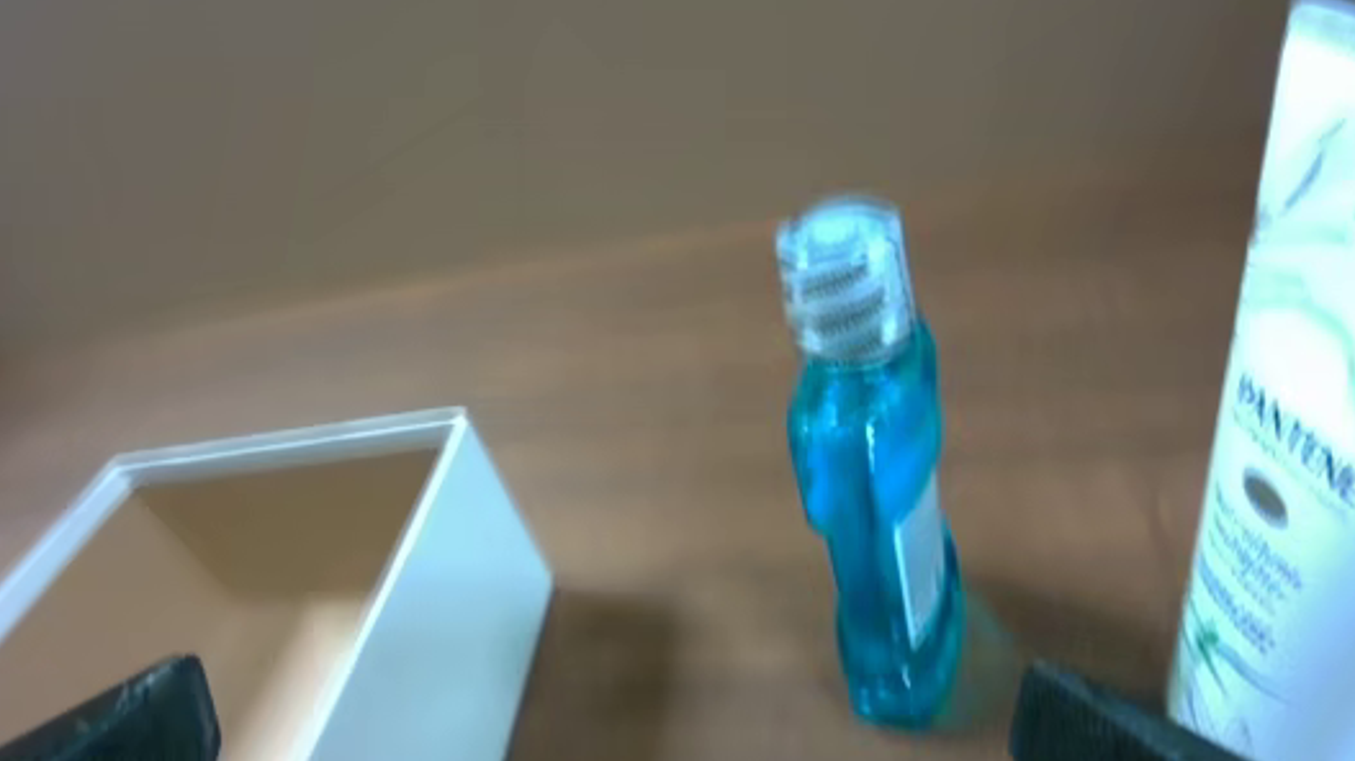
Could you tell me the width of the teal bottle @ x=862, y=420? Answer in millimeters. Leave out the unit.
39
